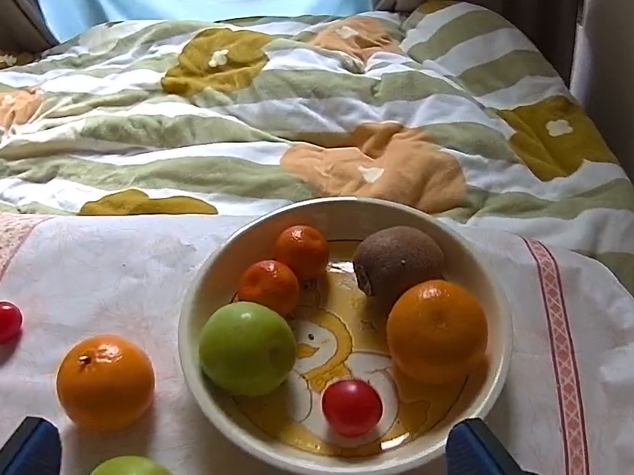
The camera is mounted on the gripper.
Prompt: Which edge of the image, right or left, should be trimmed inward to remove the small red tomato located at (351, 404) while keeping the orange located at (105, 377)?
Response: Right

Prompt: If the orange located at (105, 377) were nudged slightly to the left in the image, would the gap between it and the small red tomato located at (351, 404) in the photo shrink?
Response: No

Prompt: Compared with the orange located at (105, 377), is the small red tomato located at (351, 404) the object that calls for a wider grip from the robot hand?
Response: No

